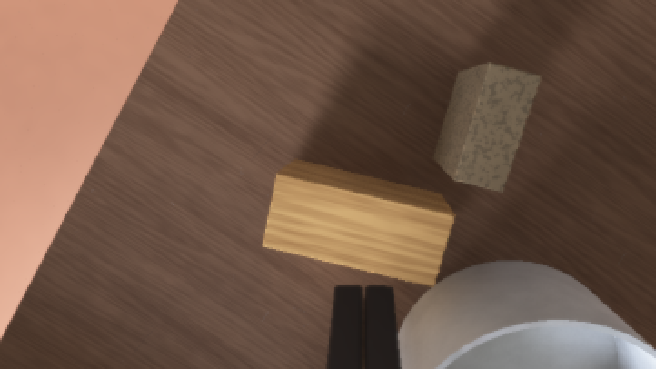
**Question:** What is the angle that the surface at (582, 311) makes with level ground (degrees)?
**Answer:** 90°

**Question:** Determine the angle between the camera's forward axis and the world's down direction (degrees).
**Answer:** 13°

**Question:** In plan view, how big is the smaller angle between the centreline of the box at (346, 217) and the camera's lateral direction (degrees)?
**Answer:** 12°

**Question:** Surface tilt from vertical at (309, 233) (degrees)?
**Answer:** 90°

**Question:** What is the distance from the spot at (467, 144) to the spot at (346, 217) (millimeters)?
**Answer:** 87 millimeters

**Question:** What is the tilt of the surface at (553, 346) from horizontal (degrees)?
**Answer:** 0°

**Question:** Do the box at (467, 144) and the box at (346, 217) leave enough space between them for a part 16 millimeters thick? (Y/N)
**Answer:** Y

